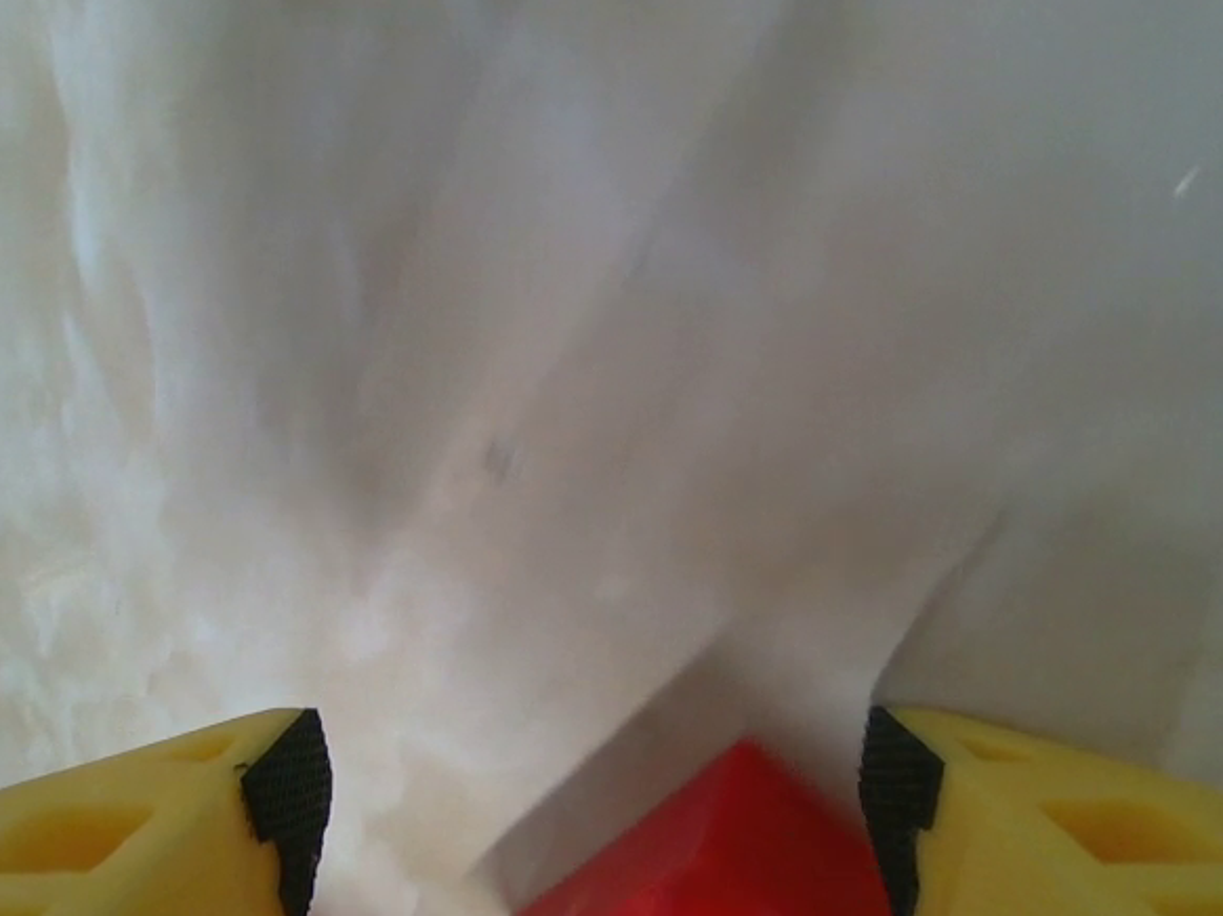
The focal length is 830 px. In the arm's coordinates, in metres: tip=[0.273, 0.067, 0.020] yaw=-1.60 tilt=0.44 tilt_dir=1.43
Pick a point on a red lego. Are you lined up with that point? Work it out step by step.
Red lego: pixel (740, 854)
Spot straight below the gripper: (641, 681)
Error right in the picture ≈ 0.017 m
Error up in the picture ≈ -0.008 m
Picture right, in the arm's axes = (cos(yaw), sin(yaw)) = (cos(-1.60), sin(-1.60)) = (-0.029, -1.000)
Picture up, in the arm's axes = (-sin(yaw), cos(yaw)) = (1.000, -0.029)
Move = error right × picture right + error up × picture up = 0.017 × (-0.029, -1.000) + (-0.008) × (1.000, -0.029) = (-0.008, -0.017) m
Target = tip + move = (0.273, 0.067) + (-0.008, -0.017) = (0.265, 0.050) m
Length of the move = √((-0.008)² + (-0.017)²) = 0.019 m
Lined up (within 0.02 m)? 0.019 < 0.02, so yes
